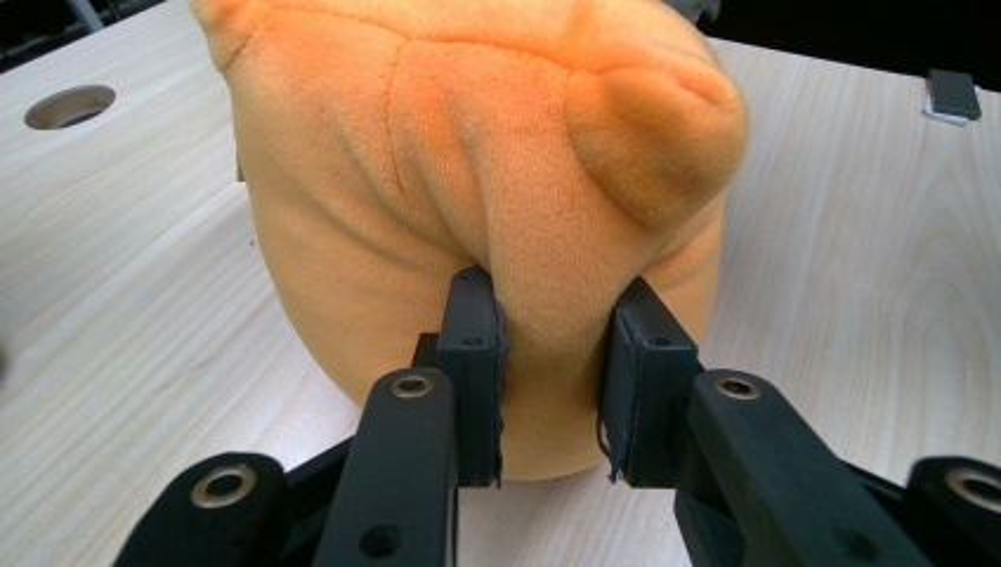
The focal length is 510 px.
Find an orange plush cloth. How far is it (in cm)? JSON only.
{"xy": [501, 135], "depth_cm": 8.6}
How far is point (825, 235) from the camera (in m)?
0.221
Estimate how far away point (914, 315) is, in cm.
19.3
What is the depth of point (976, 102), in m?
0.279
